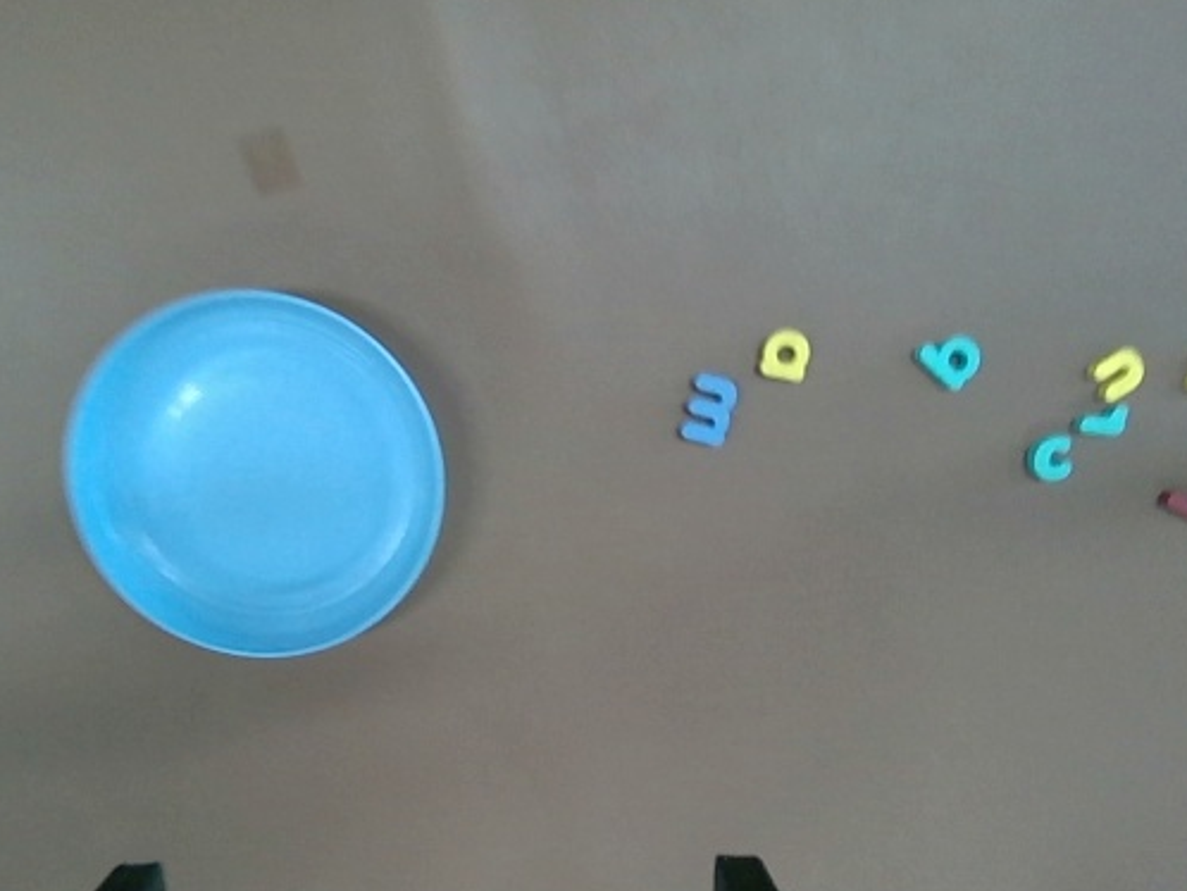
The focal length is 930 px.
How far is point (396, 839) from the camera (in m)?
0.57
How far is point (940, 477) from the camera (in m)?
0.52
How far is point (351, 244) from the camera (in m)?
0.48
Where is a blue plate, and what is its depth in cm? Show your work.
Position in the image: (253, 456)
Opposite edges: (118, 338), (389, 610)
Span in pixels = √((389 - 118)² + (610 - 338)²) = 384 px
True span ≈ 20.0 cm
Distance = focal length · true span / span in pixels = 930 · 20.0 / 384 = 48.4 cm
